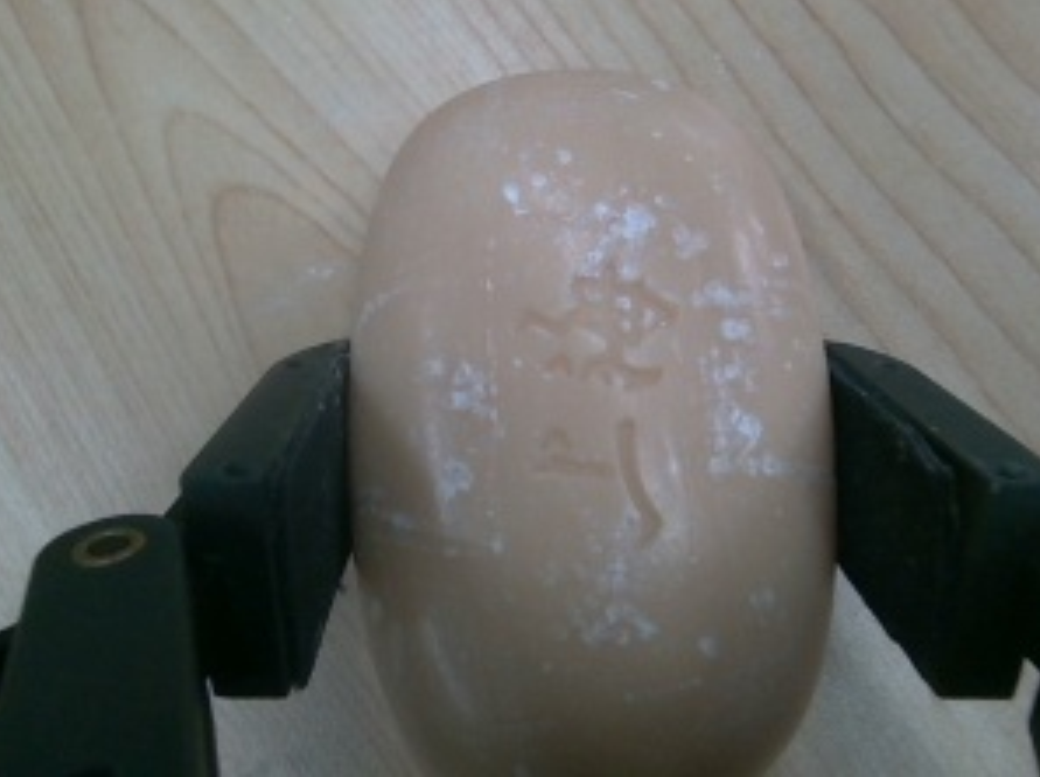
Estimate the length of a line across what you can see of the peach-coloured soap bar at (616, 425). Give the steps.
Physical size: about 5.1 cm
Edge pixels: (351, 425), (828, 425)
Apparent size = 828 - 351 = 477 px
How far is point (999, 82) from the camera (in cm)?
11.9
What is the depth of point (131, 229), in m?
0.11
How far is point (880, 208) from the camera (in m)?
0.12
